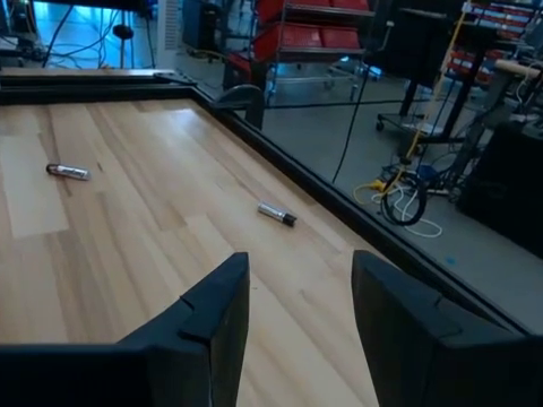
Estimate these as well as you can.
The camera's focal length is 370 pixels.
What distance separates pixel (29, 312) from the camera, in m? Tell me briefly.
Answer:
Approximately 0.237 metres.
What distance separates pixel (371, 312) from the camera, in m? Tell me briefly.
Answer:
Approximately 0.088 metres.
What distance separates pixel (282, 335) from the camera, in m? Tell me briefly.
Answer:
Approximately 0.262 metres.
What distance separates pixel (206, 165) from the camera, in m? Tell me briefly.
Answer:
Approximately 0.453 metres.
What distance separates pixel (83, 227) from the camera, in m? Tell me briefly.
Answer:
Approximately 0.315 metres.
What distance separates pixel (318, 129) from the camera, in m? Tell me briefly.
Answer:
Approximately 2.898 metres.
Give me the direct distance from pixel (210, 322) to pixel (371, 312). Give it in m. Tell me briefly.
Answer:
approx 0.041 metres
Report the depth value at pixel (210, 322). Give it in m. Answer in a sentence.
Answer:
I'd estimate 0.067 metres.
